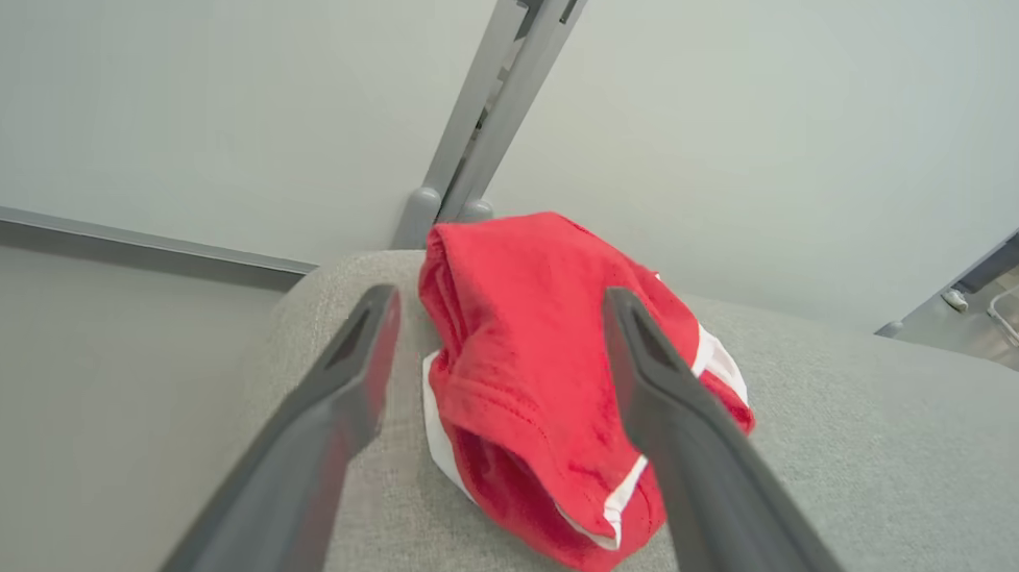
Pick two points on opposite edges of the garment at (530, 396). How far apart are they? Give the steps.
True span: about 13.3 cm
Endpoints: (453, 479), (648, 269)
Span in the image = sqrt((648 - 453)^2 + (479 - 269)^2) = 287 px
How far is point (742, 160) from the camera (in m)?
0.655
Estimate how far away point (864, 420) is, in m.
0.373
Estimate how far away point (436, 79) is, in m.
0.520
